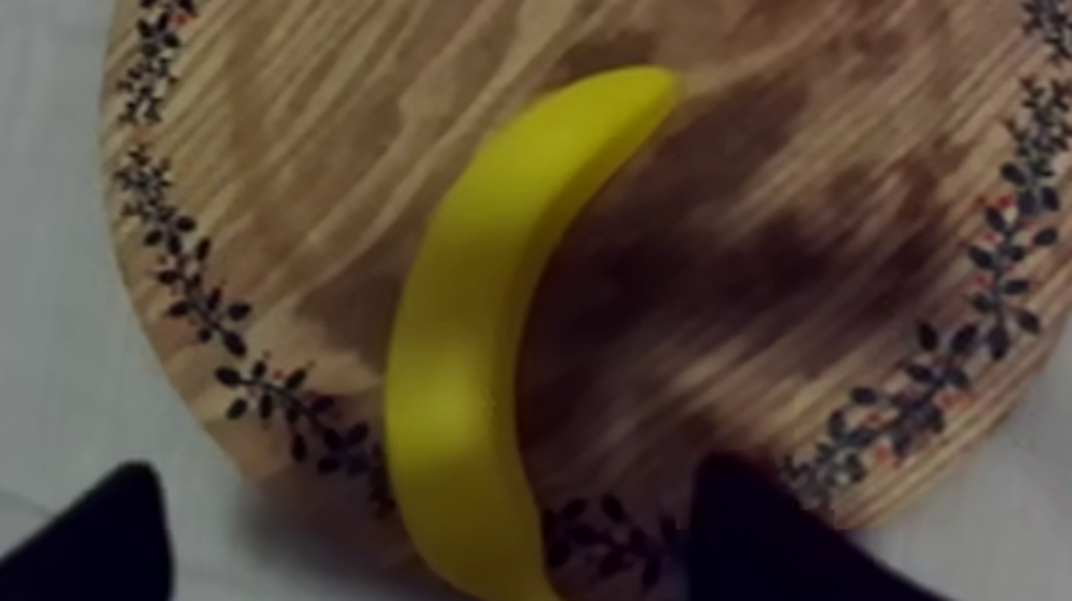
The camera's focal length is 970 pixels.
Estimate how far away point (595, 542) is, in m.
0.238
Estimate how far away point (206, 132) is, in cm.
28.8
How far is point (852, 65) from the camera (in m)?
0.244
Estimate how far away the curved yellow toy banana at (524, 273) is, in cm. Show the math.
Physical span ~ 12.5 cm
Edge pixels: (475, 595), (553, 92)
Span in the image = sqrt((553 - 475)**2 + (595 - 92)**2) = 509 px
Distance from the camera = focal length * physical span / span in the image = 970 * 12.5 / 509 = 23.8 cm
